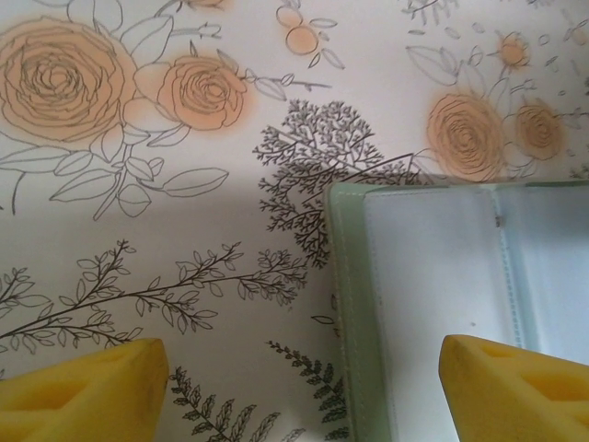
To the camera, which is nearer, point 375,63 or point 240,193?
point 240,193

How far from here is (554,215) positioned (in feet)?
0.491

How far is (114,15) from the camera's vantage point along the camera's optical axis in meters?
0.113

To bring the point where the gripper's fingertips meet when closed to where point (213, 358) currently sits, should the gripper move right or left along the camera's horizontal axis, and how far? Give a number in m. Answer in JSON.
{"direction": "left", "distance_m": 0.027}

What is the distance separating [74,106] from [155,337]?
72 millimetres

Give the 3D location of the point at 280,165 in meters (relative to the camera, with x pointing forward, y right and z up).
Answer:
(0.122, -0.006, 0.019)

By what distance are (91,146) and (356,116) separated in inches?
3.52

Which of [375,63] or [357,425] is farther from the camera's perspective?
[375,63]

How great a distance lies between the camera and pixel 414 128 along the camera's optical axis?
5.56 inches

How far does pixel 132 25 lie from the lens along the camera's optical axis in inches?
4.50

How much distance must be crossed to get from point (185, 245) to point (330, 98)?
74 mm

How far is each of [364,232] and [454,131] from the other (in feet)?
0.220

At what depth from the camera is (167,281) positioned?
106 millimetres

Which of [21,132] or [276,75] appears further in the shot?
[276,75]

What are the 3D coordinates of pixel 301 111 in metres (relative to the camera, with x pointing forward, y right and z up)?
(0.128, 0.001, 0.039)

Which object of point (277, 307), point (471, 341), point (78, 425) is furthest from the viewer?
point (277, 307)

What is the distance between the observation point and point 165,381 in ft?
0.328

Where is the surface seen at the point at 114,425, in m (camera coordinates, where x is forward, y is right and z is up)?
(0.074, -0.038, -0.043)

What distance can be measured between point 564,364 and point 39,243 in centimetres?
13.2

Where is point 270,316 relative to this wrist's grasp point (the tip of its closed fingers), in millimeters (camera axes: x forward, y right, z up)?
(20, -11, 4)

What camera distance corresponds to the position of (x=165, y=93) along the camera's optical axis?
11.4cm

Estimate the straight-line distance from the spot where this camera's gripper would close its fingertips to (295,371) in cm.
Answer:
2.4

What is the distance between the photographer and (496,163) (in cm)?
15.1

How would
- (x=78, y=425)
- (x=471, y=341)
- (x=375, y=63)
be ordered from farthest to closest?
1. (x=375, y=63)
2. (x=471, y=341)
3. (x=78, y=425)

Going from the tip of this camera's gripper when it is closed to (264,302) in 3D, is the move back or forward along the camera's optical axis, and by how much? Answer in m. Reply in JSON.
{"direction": "forward", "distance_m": 0.020}

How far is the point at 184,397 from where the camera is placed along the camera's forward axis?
0.103 metres

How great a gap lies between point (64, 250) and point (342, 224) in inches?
3.19
